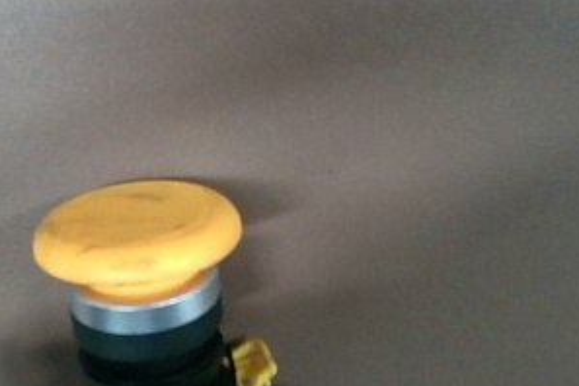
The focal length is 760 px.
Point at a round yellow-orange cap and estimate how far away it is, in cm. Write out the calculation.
Location: (135, 242)
Endpoints: (36, 257), (241, 228)
Size in the image = √((241 - 36)² + (257 - 228)²) = 207 px
Real size ≈ 3.7 cm
Depth = focal length × real size / size in the image = 760 × 3.7 / 207 = 13.6 cm
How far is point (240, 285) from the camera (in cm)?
16.5
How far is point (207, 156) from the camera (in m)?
0.158
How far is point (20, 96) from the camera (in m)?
0.157
